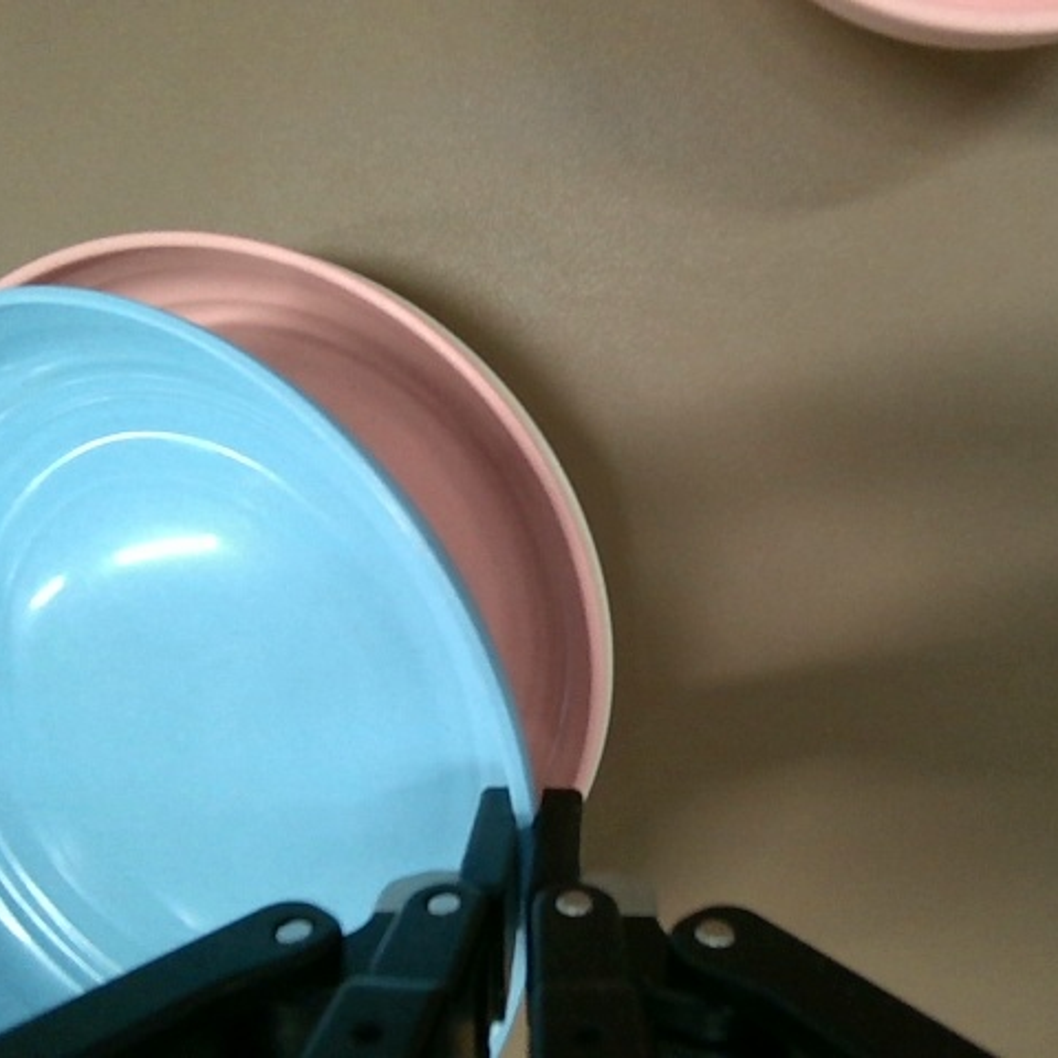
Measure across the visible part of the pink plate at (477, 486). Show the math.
Actual size ≈ 14.8 cm
Opposite edges: (138, 234), (610, 668)
Apparent size = √((610 - 138)² + (668 - 234)²) = 641 px
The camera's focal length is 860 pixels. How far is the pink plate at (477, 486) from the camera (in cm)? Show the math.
Depth = focal length × actual size / apparent size = 860 × 14.8 / 641 = 19.9 cm
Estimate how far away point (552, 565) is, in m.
0.202
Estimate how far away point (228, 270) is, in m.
0.199
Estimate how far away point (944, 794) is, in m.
0.222
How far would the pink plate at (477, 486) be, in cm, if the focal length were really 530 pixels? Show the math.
Depth = focal length × actual size / apparent size = 530 × 14.8 / 641 = 12.2 cm
